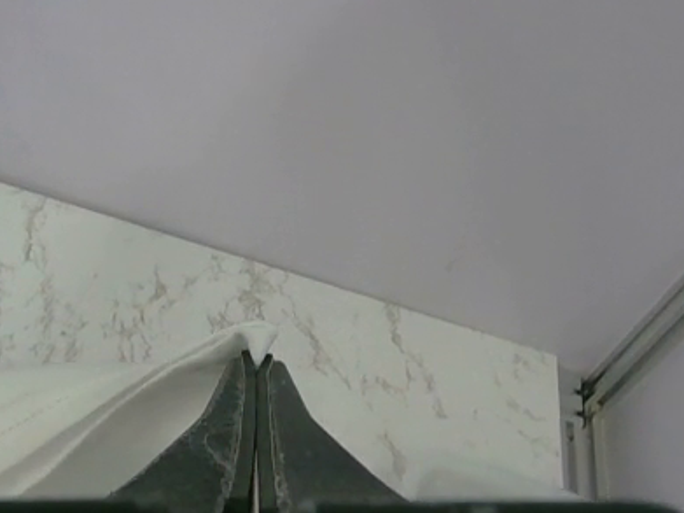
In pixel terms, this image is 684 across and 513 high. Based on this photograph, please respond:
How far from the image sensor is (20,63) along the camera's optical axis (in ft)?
2.18

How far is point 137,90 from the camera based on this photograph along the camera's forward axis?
66.4 cm

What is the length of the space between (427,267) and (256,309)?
19.0 centimetres

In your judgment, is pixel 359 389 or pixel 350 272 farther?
pixel 350 272

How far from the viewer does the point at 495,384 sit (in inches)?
29.65

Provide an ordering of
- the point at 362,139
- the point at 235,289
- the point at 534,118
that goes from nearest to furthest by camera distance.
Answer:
the point at 534,118 → the point at 362,139 → the point at 235,289

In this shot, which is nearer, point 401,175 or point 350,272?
point 401,175

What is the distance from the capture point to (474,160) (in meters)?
0.65

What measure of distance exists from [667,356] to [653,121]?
254mm

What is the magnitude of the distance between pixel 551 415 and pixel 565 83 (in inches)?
13.71

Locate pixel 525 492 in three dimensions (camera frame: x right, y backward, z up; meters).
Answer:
(0.169, -0.645, -0.219)

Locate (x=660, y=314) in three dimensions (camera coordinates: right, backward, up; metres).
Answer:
(0.320, -0.726, -0.059)

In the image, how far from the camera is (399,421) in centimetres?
68.7

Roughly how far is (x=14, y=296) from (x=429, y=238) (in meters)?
0.43

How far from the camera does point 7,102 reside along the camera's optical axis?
2.296 feet

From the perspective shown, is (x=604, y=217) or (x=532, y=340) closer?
(x=604, y=217)

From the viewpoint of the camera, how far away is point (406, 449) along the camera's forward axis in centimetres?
66.7

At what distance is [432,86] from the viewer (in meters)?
0.61

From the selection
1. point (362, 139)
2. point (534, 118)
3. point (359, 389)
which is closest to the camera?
point (534, 118)

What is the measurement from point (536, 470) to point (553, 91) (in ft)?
1.18

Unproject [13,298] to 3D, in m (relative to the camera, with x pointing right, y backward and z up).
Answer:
(-0.336, -0.665, -0.043)

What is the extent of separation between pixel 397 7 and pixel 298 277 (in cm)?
32.8

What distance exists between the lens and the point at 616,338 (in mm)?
775
